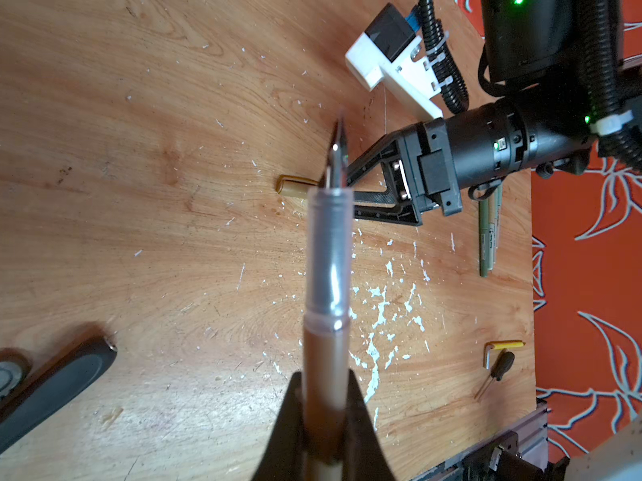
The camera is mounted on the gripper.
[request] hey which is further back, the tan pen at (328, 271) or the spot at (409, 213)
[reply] The spot at (409, 213)
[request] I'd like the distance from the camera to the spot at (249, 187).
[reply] About 0.233 m
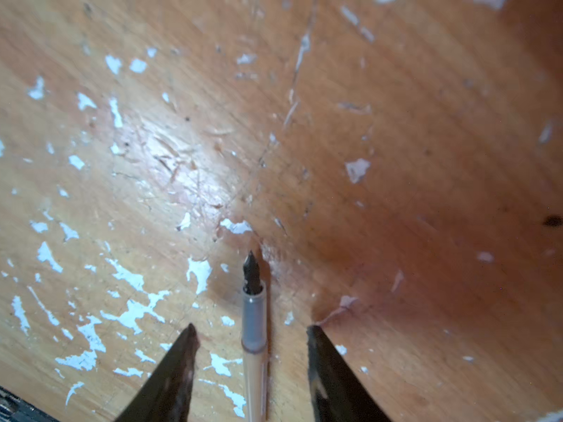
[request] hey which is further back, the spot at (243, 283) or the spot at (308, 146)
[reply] The spot at (243, 283)
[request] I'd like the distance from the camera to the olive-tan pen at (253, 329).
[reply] About 0.097 m
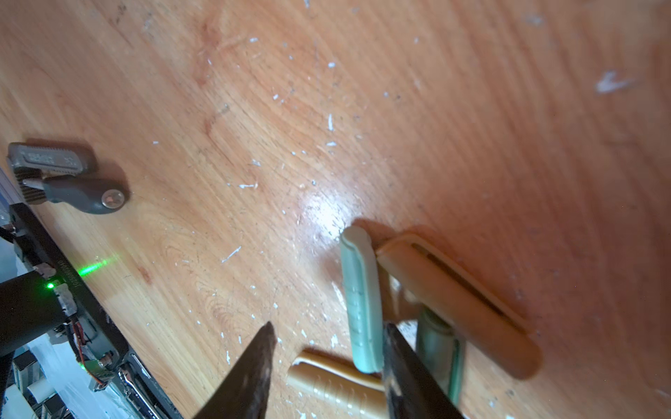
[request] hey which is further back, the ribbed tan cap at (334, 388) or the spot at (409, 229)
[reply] The ribbed tan cap at (334, 388)
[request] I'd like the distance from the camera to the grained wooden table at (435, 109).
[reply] About 0.074 m
